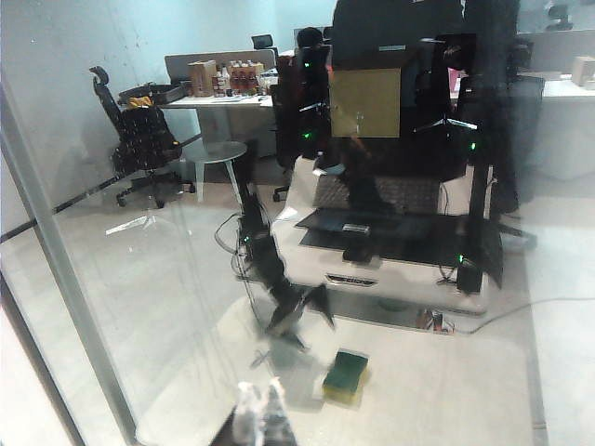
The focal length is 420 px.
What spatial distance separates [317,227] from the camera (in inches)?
55.16

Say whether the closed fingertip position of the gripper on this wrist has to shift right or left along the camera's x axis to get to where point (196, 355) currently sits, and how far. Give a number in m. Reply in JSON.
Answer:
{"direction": "left", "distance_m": 0.245}

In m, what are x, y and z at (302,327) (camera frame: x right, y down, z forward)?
(0.000, 0.269, 1.072)

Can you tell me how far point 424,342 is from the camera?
0.993 meters

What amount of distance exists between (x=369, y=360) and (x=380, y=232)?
43.8 centimetres

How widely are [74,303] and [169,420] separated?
1.017 ft

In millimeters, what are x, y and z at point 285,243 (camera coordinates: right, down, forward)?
(-56, 74, 1400)

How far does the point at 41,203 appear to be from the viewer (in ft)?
2.191

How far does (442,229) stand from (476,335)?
0.396 m

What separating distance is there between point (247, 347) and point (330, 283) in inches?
11.55

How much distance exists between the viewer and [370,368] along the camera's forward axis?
93.1 centimetres

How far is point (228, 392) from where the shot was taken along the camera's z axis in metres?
0.905

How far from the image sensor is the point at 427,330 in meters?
1.027

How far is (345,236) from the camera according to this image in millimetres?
1275

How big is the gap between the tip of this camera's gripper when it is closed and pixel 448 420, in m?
0.835

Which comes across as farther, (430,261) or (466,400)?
(430,261)

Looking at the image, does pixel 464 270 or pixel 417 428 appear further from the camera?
pixel 464 270

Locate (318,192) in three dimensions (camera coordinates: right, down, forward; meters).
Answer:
(0.059, -0.109, 1.598)

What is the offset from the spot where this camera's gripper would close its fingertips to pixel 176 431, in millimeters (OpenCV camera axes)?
(-237, 372, 731)

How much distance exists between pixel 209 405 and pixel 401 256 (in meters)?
0.683

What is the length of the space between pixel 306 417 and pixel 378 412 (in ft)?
0.466

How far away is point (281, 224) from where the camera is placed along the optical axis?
1531mm

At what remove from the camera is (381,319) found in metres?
1.076
